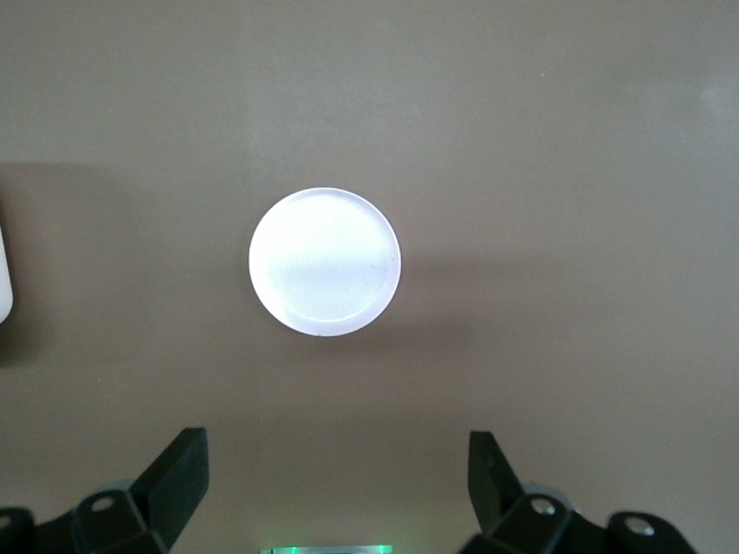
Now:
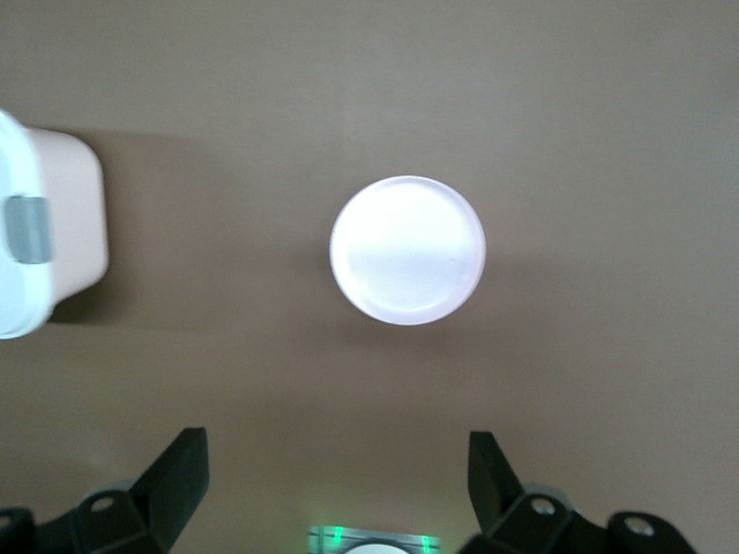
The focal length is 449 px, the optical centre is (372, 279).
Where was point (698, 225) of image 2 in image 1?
[600, 214]
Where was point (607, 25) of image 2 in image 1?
[494, 30]
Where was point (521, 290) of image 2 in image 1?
[442, 290]
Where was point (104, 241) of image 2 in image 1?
[8, 279]
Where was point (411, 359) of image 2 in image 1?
[342, 369]
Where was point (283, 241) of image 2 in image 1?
[200, 263]
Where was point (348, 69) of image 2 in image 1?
[247, 86]
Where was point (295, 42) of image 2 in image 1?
[190, 61]
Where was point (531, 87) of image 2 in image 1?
[430, 92]
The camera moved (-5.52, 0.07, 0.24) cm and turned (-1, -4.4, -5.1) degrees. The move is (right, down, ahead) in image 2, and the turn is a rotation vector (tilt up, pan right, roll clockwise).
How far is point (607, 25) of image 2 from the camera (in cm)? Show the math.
Same point in image 1: (494, 30)
Lens distortion: small
Without the rotation = (494, 30) rotated by (1, 4.4, 5.1) degrees = (556, 27)
Disparity in x = 556 - 607 = -51 px
Pixels from centre = 556 - 372 = 184 px
Depth = (focal length * move right - pixels from centre * move ahead) / disparity = (449 * (-5.52) - 184 * 0.24) / (-51) = (-2478.48 - 44.16) / (-51) = -2522.64 / (-51) = 49.5 cm
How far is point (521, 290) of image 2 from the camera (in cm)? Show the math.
Same point in image 1: (442, 290)
Lens distortion: small
Without the rotation = (442, 290) rotated by (1, 4.4, 5.1) degrees = (477, 290)
Disparity in x = 477 - 521 = -44 px
Pixels from centre = 477 - 372 = 105 px
Depth = (focal length * move right - pixels from centre * move ahead) / disparity = (449 * (-5.52) - 105 * 0.24) / (-44) = (-2478.48 - 25.2) / (-44) = -2503.68 / (-44) = 56.9 cm
